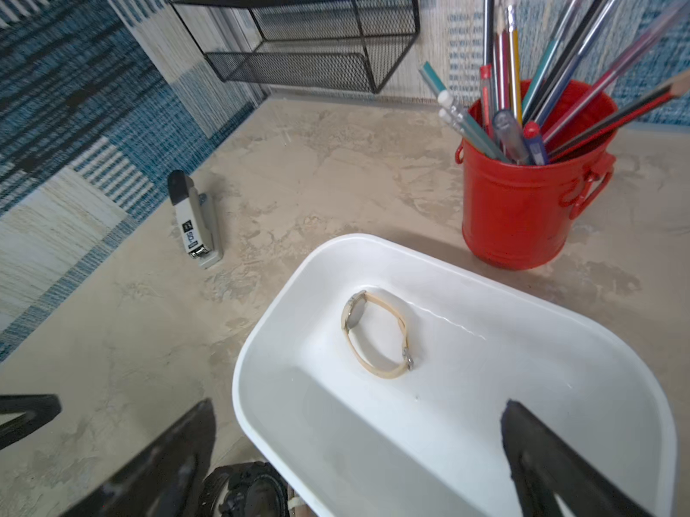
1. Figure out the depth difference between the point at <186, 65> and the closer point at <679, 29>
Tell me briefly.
Around 0.306 meters, I think.
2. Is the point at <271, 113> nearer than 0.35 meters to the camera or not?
No
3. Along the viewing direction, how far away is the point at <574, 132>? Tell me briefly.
0.210 meters from the camera.
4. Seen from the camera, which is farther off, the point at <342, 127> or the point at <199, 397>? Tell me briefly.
The point at <342, 127> is further.
